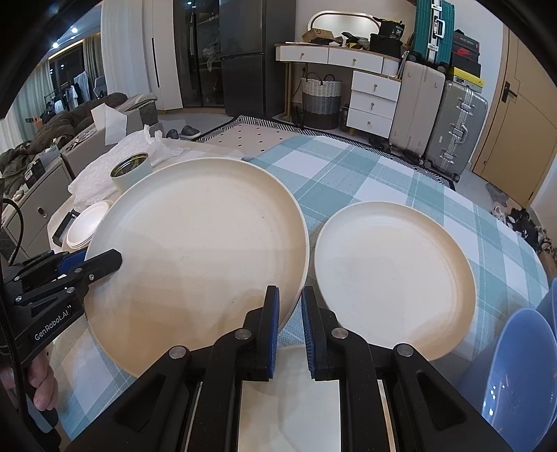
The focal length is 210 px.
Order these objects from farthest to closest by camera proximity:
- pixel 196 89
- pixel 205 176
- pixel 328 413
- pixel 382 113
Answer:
pixel 196 89 → pixel 382 113 → pixel 205 176 → pixel 328 413

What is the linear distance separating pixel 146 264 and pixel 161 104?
12.292 feet

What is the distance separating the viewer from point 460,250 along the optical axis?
8.53 inches

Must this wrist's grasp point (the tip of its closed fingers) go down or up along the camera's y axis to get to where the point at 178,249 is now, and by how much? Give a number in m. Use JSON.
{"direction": "up", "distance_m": 0.027}

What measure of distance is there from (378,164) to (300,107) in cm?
198.4

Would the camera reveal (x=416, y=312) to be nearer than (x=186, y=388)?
No

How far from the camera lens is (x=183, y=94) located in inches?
89.22

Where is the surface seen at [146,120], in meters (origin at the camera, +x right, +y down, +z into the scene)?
(-1.110, -0.936, 1.191)

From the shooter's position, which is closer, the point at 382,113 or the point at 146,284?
the point at 146,284

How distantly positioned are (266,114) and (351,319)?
7.319 ft

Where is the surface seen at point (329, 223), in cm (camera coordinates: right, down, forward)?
(4.7, -1.9, 24.3)

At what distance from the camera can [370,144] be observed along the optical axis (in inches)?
64.64

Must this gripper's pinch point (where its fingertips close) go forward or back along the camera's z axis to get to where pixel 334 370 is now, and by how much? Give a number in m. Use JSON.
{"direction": "back", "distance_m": 0.065}

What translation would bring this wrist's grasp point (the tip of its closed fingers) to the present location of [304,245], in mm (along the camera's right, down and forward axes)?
(11, -32, 25)

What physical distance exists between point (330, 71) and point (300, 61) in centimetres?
41.0

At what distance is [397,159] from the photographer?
148.3cm

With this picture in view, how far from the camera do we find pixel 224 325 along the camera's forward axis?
142 millimetres

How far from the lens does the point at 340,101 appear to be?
170.6cm

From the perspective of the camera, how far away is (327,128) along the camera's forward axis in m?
1.799

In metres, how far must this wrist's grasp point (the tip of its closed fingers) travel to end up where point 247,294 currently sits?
0.041

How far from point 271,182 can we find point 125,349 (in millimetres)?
197

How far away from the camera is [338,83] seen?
1486 mm

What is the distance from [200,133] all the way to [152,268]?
2.066m

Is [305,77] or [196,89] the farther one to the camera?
[196,89]

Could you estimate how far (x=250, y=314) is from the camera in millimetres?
95

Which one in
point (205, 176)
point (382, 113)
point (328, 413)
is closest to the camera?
point (328, 413)

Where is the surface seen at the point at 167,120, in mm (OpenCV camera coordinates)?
(-1691, -1681, 2278)
